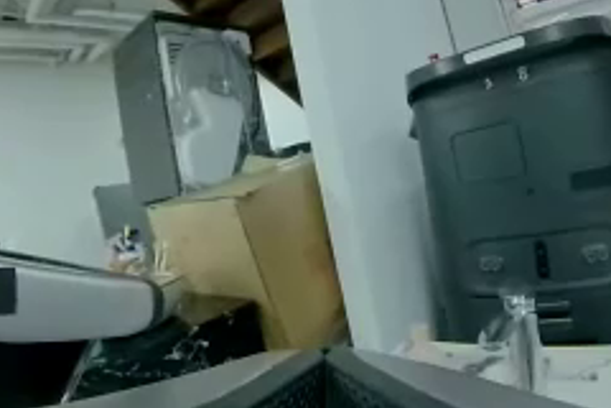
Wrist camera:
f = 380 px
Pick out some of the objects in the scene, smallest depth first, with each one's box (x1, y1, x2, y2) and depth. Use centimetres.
silver metal faucet: [479, 293, 545, 393], 46.6 cm
cardboard box: [150, 156, 344, 349], 90.1 cm

